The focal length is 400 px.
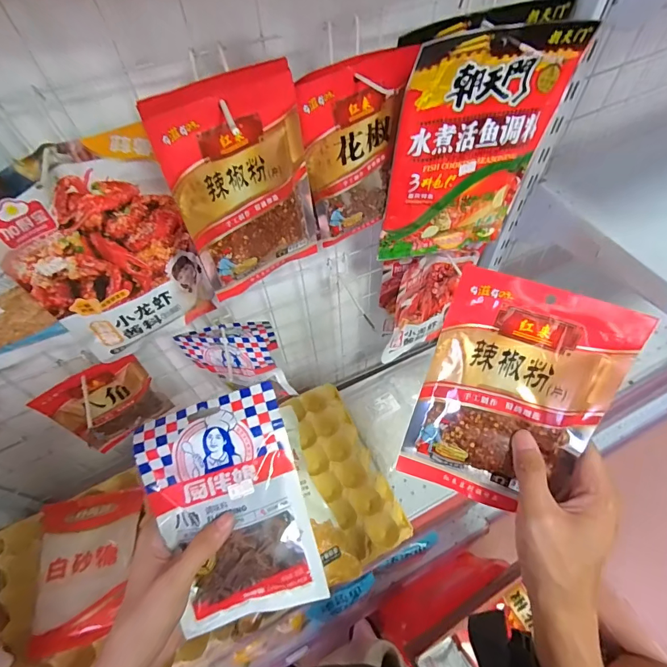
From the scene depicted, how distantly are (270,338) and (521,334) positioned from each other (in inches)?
14.17

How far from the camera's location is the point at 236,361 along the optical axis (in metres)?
0.551

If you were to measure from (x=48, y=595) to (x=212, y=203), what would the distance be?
1.857 ft

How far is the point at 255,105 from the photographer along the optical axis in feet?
1.068

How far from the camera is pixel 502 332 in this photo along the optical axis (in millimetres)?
305

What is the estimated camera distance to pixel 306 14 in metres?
0.333

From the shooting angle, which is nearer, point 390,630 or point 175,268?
point 175,268

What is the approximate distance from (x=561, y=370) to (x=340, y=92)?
298 mm

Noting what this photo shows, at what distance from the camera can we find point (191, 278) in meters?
0.472

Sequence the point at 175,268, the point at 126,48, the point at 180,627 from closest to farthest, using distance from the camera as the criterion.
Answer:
the point at 126,48 → the point at 180,627 → the point at 175,268

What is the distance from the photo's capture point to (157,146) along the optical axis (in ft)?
0.977

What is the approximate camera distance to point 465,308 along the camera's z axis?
30.6 cm

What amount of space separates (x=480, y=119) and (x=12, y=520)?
87.3 centimetres

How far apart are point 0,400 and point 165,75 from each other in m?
0.452

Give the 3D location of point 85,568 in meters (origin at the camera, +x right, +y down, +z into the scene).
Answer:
(-0.341, 0.323, 0.547)

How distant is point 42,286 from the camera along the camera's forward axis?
1.220 ft

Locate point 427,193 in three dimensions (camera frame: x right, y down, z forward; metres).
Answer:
(0.110, -0.164, 0.464)

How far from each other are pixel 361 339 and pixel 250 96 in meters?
0.561

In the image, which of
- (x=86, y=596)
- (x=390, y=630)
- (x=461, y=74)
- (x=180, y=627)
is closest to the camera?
(x=180, y=627)

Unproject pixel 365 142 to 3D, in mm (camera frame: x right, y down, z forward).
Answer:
(32, -190, 397)

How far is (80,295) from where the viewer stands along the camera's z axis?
40.0 centimetres

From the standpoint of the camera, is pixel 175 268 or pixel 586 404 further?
pixel 175 268
